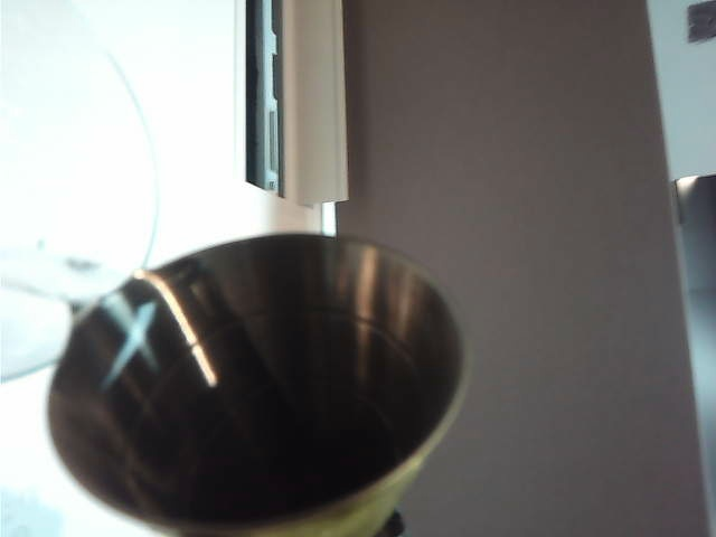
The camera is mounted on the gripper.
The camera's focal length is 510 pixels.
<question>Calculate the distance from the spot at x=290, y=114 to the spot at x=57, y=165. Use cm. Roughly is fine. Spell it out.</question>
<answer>twenty-eight centimetres</answer>
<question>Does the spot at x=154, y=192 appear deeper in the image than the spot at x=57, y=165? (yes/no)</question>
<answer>yes</answer>
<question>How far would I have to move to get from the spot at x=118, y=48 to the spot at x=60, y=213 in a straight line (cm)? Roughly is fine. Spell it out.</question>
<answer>twelve centimetres</answer>
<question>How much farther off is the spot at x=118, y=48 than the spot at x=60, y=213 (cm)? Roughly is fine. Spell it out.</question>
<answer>five centimetres</answer>
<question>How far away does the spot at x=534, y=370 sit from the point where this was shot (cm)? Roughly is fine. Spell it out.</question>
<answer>forty-four centimetres</answer>
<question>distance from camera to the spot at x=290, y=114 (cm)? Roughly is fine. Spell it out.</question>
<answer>fifty-three centimetres</answer>
